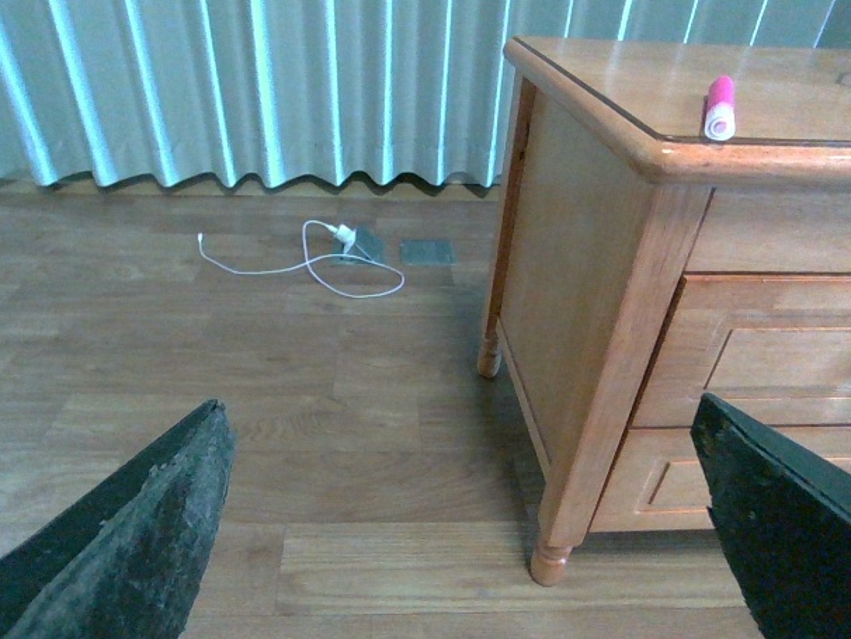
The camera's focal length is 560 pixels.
Question: I'm trying to aim at the pink marker — tell me the sideways and up/down shift.
Answer: 196 millimetres to the right, then 8 millimetres up.

Question: In the approach direction, what's the distance between the fingertips and the pink marker?
Answer: Roughly 297 millimetres.

